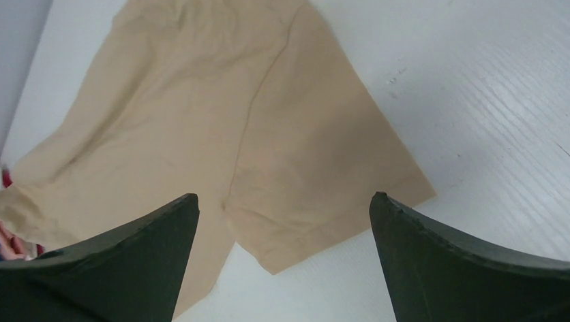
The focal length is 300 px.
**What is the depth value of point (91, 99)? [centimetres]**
43.1 cm.

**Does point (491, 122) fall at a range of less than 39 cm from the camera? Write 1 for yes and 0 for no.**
1

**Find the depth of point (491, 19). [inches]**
7.7 in.

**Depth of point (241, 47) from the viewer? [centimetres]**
29.5 cm.

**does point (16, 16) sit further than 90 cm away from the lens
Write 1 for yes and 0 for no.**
0

